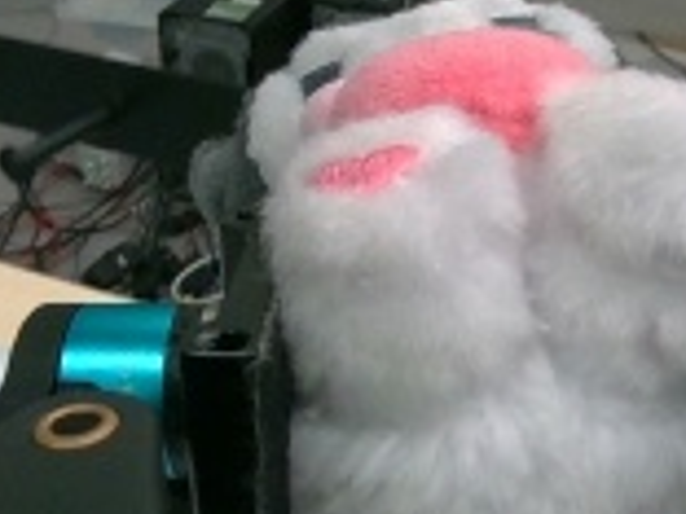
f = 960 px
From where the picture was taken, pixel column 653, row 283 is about 8 cm away.
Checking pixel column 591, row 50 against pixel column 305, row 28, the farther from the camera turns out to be pixel column 305, row 28.
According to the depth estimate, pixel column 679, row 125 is 8 cm from the camera.
